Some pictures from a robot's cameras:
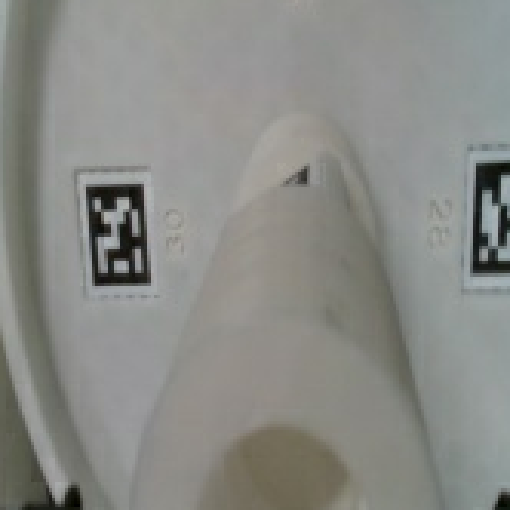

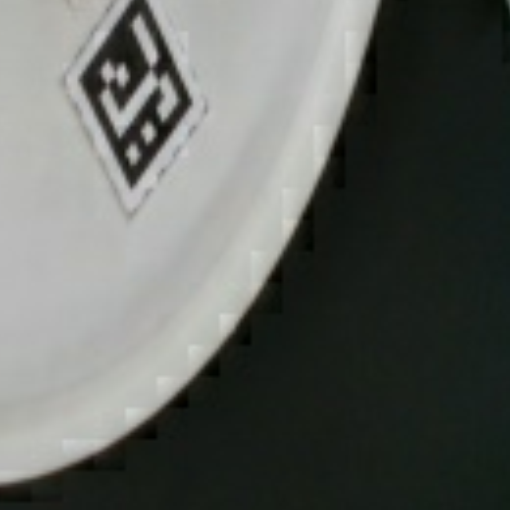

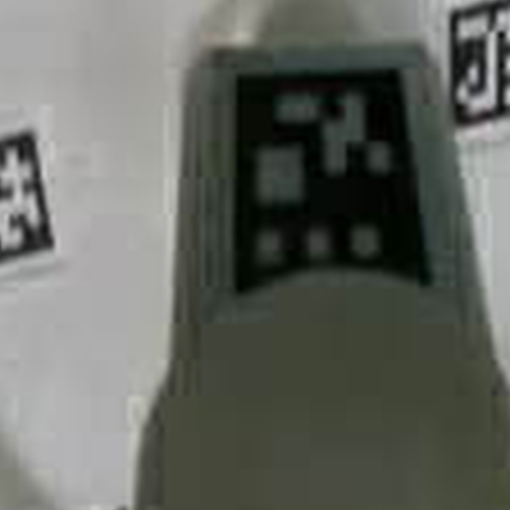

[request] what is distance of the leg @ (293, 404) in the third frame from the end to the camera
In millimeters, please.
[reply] 61
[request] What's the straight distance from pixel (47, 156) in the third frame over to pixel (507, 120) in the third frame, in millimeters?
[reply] 118
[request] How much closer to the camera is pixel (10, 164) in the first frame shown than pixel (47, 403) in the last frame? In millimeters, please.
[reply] 34
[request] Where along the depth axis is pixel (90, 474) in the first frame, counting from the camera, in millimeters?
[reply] 184
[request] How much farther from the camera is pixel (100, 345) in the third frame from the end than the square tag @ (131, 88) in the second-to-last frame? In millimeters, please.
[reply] 24
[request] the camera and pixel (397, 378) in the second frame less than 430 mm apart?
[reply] yes
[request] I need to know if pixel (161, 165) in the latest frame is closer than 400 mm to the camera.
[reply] yes
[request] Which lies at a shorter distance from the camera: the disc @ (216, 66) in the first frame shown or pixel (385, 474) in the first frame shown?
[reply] pixel (385, 474) in the first frame shown
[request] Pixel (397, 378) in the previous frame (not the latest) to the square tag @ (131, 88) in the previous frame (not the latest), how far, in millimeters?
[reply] 84
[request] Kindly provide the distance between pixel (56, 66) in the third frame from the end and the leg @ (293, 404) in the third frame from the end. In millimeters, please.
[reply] 129
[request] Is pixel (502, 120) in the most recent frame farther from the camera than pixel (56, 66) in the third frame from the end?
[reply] yes
